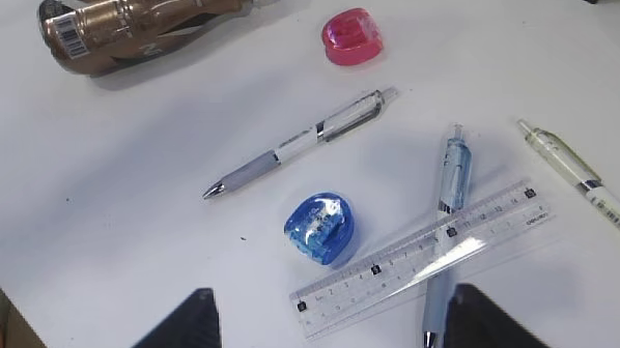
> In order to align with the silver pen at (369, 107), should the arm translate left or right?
From what I can see, right.
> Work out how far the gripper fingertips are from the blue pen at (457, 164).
About 217 millimetres from the blue pen at (457, 164).
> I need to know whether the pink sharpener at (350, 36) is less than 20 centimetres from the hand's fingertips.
no
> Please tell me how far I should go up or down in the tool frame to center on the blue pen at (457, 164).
Move the gripper 42 millimetres down.
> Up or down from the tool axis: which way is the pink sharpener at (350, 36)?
The gripper should go up.
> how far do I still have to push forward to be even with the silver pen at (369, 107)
About 238 millimetres, forward only.
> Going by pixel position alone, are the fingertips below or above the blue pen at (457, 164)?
The fingertips appear below the blue pen at (457, 164) in the photo.
